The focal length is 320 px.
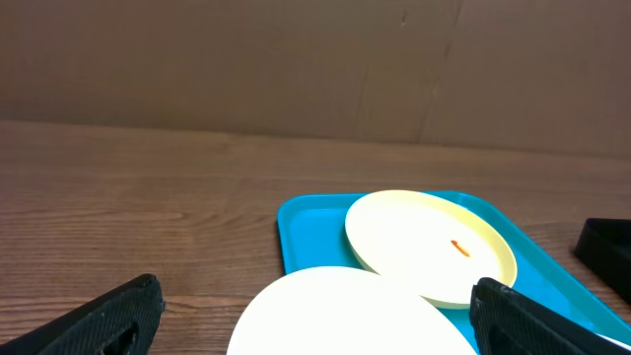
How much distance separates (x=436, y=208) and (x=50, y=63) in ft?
2.077

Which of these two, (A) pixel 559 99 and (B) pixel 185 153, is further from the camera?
(A) pixel 559 99

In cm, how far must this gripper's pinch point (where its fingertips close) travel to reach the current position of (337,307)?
19.1

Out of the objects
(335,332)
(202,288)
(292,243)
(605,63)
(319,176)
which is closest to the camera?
(335,332)

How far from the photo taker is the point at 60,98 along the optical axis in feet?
1.763

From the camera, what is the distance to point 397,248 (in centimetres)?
36.2

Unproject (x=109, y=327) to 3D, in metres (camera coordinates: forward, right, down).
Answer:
(0.072, -0.047, 0.034)

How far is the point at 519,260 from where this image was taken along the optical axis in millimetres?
371

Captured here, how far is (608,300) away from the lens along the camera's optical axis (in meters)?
0.334

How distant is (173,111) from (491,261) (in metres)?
0.544

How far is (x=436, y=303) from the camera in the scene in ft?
0.930

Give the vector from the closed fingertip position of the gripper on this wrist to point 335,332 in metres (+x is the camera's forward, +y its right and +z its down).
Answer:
(0.159, 0.016, 0.089)

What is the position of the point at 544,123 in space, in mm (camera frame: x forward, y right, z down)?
(670, 482, -116)

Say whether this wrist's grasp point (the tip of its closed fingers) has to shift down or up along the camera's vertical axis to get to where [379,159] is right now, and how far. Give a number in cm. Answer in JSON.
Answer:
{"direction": "up", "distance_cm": 6.8}

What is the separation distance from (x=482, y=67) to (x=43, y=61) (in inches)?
29.47

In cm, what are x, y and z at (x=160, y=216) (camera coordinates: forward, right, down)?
(36.8, -18.0, 4.4)

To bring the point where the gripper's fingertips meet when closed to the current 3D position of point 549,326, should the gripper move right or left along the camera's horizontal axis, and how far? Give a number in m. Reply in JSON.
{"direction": "right", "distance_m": 0.049}

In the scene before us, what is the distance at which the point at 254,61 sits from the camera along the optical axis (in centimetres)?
53.9

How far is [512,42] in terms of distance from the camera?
572 millimetres

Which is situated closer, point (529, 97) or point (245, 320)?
point (245, 320)

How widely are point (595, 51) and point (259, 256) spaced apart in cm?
71.9

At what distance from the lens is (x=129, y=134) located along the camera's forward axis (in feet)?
1.769

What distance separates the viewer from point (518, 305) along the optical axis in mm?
75

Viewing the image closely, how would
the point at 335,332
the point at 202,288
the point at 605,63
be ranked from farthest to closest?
the point at 605,63 > the point at 202,288 > the point at 335,332

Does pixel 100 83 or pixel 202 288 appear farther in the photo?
pixel 100 83

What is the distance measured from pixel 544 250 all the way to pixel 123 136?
0.644 m

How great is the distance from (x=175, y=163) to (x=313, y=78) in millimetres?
271
